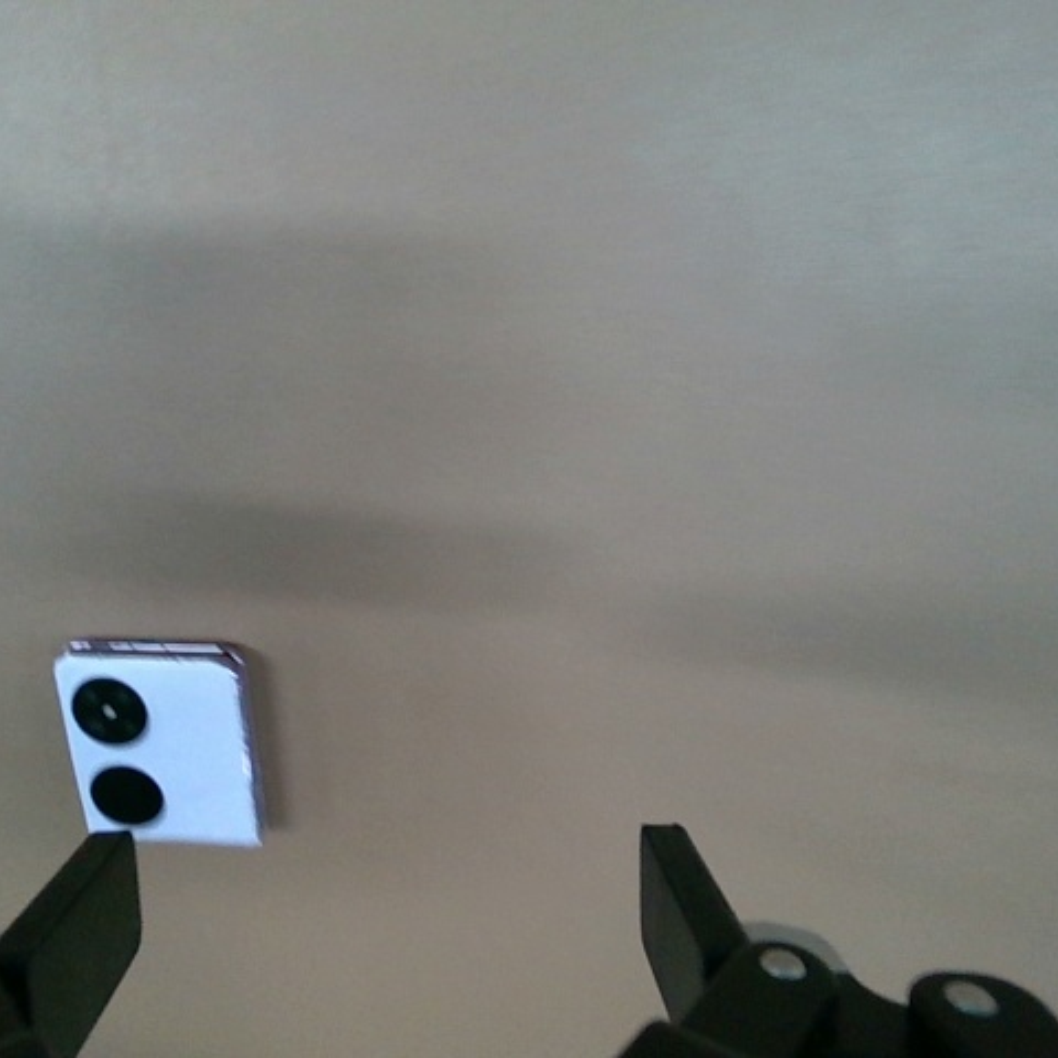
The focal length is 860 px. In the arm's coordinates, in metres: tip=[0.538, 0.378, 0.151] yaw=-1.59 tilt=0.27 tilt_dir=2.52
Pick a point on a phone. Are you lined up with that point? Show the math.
Phone: pixel (164, 743)
Spot straight below the gripper: (478, 556)
Gap right in the image ≈ -0.118 m
Gap up in the image ≈ -0.073 m
Image right, in the arm's axes = (cos(yaw), sin(yaw)) = (cos(-1.59), sin(-1.59)) = (-0.019, -1.000)
Image up, in the arm's axes = (-sin(yaw), cos(yaw)) = (1.000, -0.019)
Move = gap right * image right + gap up * image up = -0.118 * (-0.019, -1.000) + (-0.073) * (1.000, -0.019) = (-0.071, 0.119) m
Goal = tip + move = (0.538, 0.378) + (-0.071, 0.119) = (0.467, 0.497) m
Length of the move = sqrt((-0.071)^2 + 0.119^2) = 0.139 m
Lined up (within 0.02 m)? 0.139 >= 0.02, so no
